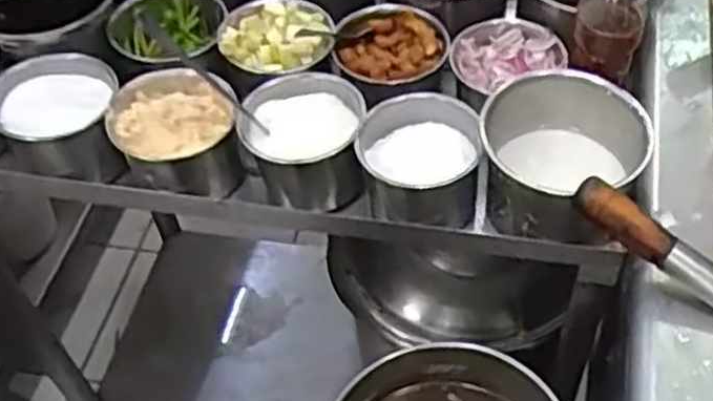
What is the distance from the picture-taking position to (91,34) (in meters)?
0.940

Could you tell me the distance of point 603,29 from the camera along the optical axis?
2.646 ft

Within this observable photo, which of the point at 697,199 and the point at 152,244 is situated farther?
the point at 152,244

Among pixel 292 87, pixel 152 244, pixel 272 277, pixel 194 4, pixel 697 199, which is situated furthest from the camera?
pixel 152 244

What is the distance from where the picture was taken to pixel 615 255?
79.0cm

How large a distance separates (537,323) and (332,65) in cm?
39.0

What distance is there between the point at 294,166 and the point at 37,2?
371 millimetres

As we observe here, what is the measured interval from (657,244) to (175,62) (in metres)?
0.515

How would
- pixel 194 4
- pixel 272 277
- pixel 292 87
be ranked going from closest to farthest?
1. pixel 292 87
2. pixel 194 4
3. pixel 272 277

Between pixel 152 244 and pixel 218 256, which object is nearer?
pixel 218 256

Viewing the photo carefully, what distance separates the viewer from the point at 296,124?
879mm

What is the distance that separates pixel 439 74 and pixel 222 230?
830 millimetres

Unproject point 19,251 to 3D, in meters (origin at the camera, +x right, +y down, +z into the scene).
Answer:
(-0.569, 0.091, 1.521)

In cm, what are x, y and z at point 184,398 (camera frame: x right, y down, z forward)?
(-27.0, 31.5, 135.4)

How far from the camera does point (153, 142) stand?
87.2cm

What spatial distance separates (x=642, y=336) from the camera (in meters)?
0.683

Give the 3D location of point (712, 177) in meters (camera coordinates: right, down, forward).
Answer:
(0.347, -0.024, 0.786)

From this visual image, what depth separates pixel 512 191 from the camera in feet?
2.487

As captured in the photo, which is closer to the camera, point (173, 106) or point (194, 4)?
point (173, 106)

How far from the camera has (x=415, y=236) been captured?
2.699ft

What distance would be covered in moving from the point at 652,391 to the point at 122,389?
3.236 ft

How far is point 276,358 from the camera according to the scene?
1.421 m

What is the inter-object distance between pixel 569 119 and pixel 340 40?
25.5 centimetres
